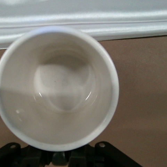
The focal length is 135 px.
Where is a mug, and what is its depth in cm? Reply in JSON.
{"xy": [59, 90], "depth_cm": 18.5}
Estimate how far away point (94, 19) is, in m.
0.173
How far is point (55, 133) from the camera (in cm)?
12.6
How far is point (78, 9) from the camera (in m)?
0.174
